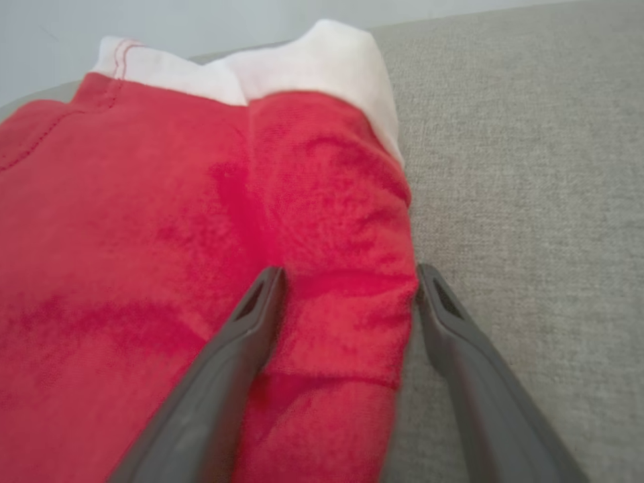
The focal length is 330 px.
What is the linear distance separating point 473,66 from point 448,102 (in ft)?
0.114

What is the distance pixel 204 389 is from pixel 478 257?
0.083 metres

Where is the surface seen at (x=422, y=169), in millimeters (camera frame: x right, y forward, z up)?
(40, 130, 29)

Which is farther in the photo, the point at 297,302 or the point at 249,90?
the point at 249,90

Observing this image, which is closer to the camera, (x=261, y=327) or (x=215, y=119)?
(x=261, y=327)

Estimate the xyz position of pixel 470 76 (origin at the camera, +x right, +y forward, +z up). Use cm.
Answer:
(7.4, 16.2, 8.2)

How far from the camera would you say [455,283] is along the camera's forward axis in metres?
0.096

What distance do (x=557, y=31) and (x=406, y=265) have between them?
177 mm

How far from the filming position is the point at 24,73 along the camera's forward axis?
599 mm

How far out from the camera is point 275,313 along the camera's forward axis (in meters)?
0.096

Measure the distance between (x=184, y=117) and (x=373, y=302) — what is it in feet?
0.343

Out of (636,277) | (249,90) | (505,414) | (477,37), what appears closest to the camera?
(505,414)

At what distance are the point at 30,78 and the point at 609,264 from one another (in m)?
0.818

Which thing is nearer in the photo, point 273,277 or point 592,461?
point 592,461

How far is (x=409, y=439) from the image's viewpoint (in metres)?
0.075

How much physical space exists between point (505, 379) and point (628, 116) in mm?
121

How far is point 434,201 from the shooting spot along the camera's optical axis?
11.8cm

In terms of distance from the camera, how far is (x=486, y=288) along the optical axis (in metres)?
0.091

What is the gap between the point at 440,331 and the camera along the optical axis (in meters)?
0.079

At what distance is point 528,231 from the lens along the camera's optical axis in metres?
0.099

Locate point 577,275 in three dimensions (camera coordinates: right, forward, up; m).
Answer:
(0.073, 0.085, -0.009)

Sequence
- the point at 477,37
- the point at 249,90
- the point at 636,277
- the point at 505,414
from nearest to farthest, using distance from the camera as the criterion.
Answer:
the point at 505,414 → the point at 636,277 → the point at 249,90 → the point at 477,37

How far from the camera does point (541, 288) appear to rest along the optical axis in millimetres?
86
